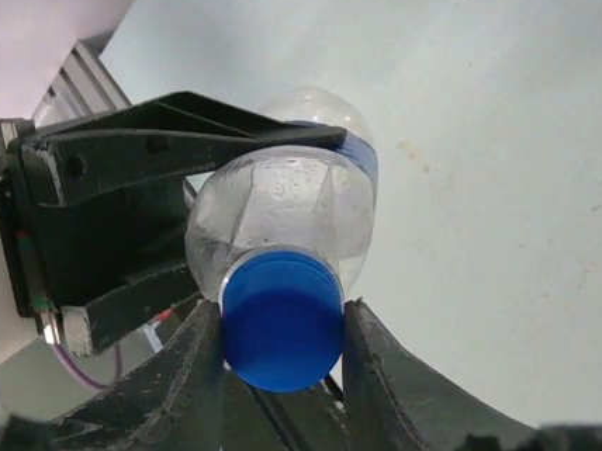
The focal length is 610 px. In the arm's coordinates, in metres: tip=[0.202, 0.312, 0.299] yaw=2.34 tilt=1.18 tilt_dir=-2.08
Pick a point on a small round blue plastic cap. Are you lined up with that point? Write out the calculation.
Small round blue plastic cap: pixel (280, 295)
Spot straight below the gripper: (560, 340)
Offset right in the picture ~ 0.009 m (measured in the arm's xy plane; from this camera angle, the point appears left of the landing spot)
Offset up in the picture ~ 0.002 m
Picture right, in the arm's axes = (cos(yaw), sin(yaw)) = (cos(2.34), sin(2.34)) = (-0.696, 0.718)
Picture up, in the arm's axes = (-sin(yaw), cos(yaw)) = (-0.718, -0.696)
Move = offset right * picture right + offset up * picture up = 0.009 * (-0.696, 0.718) + 0.002 * (-0.718, -0.696) = (-0.008, 0.005) m
Target = tip + move = (0.202, 0.312) + (-0.008, 0.005) = (0.194, 0.317) m
Distance to move = sqrt((-0.008)**2 + 0.005**2) = 0.009 m
Lined up (within 0.02 m)? 0.009 < 0.02, so yes
